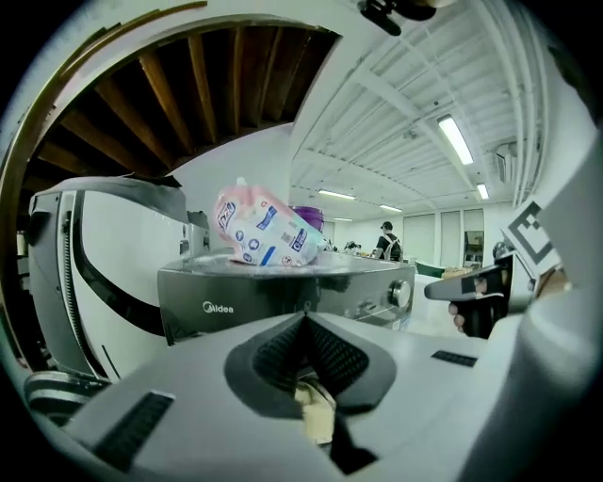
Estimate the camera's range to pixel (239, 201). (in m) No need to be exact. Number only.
0.3
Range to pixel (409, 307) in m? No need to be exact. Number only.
0.3
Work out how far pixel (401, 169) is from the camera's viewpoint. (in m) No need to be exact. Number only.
2.4
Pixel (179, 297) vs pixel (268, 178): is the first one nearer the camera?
Yes.
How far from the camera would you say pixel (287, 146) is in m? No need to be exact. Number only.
1.6
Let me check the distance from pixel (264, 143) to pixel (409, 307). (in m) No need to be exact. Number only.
2.0
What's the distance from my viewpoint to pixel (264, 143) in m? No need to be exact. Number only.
1.5
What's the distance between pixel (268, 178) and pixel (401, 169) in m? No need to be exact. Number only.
2.7
